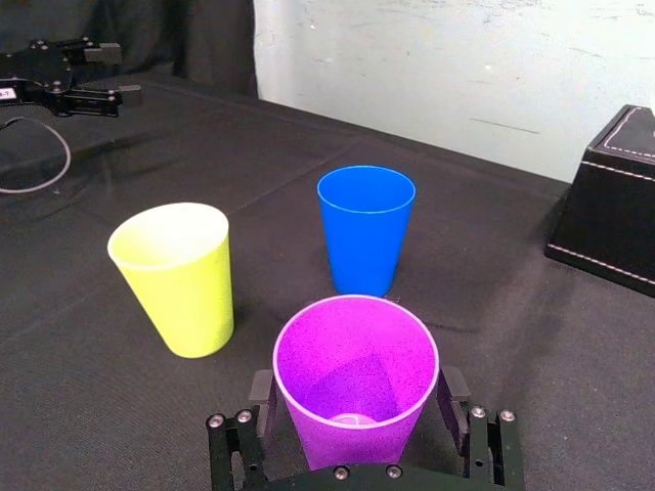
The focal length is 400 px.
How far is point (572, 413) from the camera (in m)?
0.22
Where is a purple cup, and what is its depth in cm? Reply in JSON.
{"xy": [355, 358], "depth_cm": 19.9}
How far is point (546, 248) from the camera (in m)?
0.33
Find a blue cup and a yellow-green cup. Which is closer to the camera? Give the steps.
Blue cup: at (366, 199), depth ≈ 29.8 cm
Yellow-green cup: at (169, 250), depth ≈ 25.0 cm
Compare the depths: 25.0 < 29.8
Closer: yellow-green cup
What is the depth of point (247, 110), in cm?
63.0
